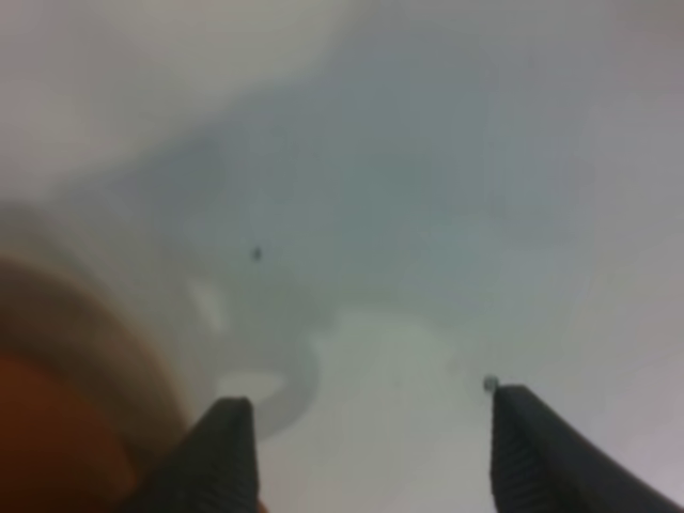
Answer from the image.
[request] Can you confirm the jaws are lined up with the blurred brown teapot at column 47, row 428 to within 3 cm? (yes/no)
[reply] no
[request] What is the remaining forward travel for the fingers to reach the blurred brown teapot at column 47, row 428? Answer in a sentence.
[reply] The gripper's remaining advance to be level with the blurred brown teapot at column 47, row 428 is 29 mm.
